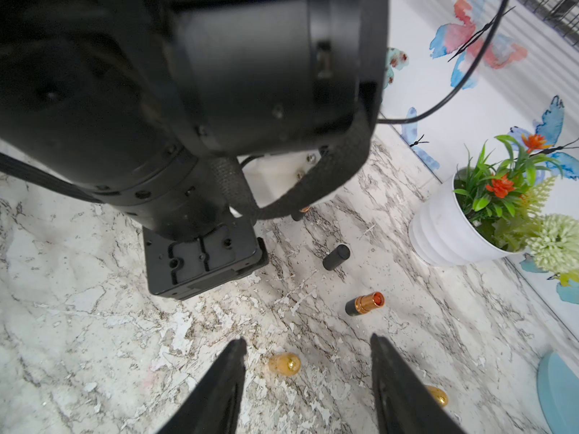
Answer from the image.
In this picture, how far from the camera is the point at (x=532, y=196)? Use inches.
9.6 inches
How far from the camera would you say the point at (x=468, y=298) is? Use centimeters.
38.8 centimeters
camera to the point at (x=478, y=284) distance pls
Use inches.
16.1 inches
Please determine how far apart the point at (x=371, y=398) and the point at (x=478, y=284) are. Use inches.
11.0 inches
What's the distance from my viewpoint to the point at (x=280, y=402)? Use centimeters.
25.9 centimeters
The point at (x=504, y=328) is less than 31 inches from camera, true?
yes
